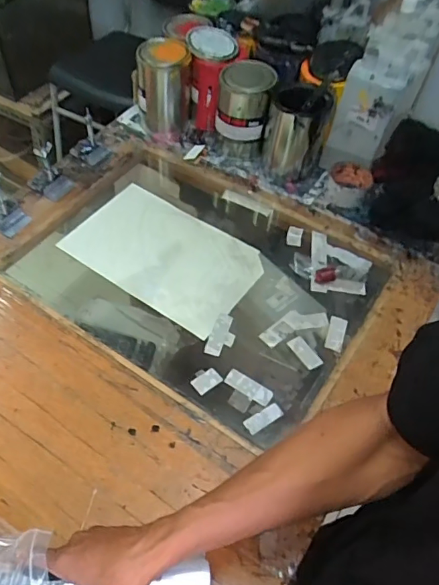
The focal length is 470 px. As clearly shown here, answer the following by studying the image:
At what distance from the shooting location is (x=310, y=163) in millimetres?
965

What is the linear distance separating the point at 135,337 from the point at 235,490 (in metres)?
1.041

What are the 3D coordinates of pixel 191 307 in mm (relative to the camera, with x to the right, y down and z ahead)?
(-47, 26, 759)

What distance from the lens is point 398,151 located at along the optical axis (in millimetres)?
939

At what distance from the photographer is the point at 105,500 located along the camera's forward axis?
0.558 m

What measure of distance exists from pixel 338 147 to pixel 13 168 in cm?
126.6

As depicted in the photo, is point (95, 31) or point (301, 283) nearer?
point (301, 283)

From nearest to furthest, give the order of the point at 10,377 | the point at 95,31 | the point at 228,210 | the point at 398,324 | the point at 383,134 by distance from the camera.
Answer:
the point at 10,377, the point at 398,324, the point at 383,134, the point at 228,210, the point at 95,31

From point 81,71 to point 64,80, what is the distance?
20.9 centimetres

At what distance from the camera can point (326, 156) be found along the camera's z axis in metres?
0.959

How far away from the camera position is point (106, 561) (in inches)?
14.83

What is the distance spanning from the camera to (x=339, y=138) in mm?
938

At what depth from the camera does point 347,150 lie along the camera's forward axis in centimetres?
95.7

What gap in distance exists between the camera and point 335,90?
2.988 feet

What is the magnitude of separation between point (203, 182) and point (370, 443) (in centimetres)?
70.2

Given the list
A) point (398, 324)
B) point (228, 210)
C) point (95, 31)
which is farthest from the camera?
point (95, 31)

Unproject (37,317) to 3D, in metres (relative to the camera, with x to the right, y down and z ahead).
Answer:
(-0.287, 0.040, 0.718)

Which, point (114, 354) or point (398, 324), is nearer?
point (114, 354)

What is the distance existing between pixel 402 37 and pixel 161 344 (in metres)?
0.917

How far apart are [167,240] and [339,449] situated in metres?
0.524

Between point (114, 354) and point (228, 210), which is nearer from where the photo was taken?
point (114, 354)

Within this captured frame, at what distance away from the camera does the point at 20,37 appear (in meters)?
1.331

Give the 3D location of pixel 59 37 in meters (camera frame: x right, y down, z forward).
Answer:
(-0.457, -0.715, 1.366)
